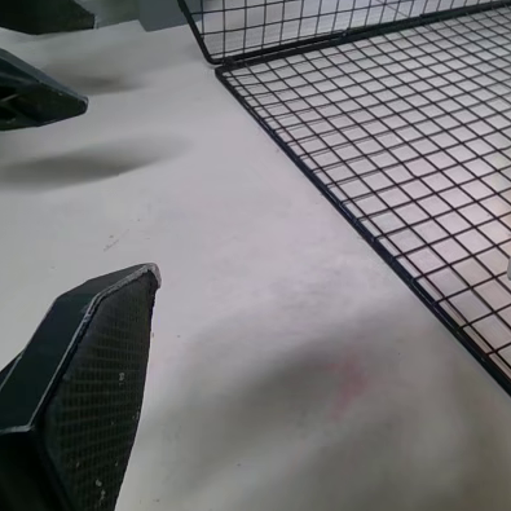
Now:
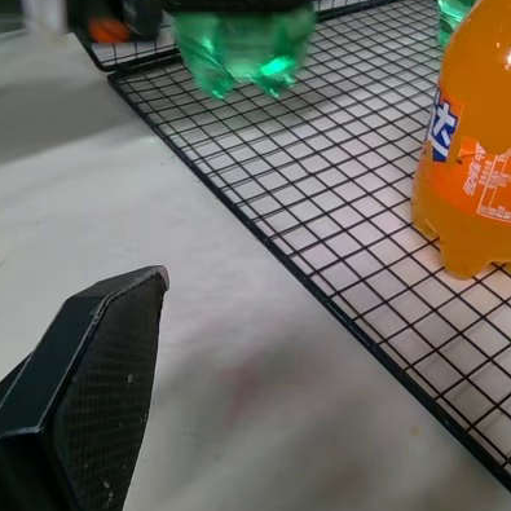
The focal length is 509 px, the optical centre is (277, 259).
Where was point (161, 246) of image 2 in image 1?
[263, 237]
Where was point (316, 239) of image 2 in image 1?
[422, 243]
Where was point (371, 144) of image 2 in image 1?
[478, 151]
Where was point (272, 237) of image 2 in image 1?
[378, 237]
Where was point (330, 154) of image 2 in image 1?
[436, 158]
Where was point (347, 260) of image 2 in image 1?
[454, 266]
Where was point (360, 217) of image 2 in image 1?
[467, 225]
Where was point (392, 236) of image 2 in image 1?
[501, 246]
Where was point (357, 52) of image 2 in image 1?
[462, 57]
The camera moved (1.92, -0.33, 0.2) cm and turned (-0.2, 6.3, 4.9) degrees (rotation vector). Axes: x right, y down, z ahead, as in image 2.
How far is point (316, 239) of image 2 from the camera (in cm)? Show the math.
Match in image 1: (422, 243)
Lens distortion: small
Without the rotation = (422, 243) rotated by (0.2, -6.3, -4.9) degrees = (361, 232)
Disparity in x = 361 − 316 = 45 px
Pixels from centre = 361 − 277 = 84 px
Depth = (focal length × move right − pixels from centre × move ahead) ÷ disparity = (509 × 1.92 − 84 × 0.2) ÷ 45 = (977.28 − 16.8) ÷ 45 = 960.48 ÷ 45 = 21.3 cm
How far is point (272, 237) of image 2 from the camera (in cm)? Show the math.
Match in image 1: (378, 237)
Lens distortion: small
Without the rotation = (378, 237) rotated by (0.2, -6.3, -4.9) degrees = (319, 230)
Disparity in x = 319 − 272 = 47 px
Pixels from centre = 319 − 277 = 42 px
Depth = (focal length × move right − pixels from centre × move ahead) ÷ disparity = (509 × 1.92 − 42 × 0.2) ÷ 47 = (977.28 − 8.4) ÷ 47 = 968.88 ÷ 47 = 20.6 cm
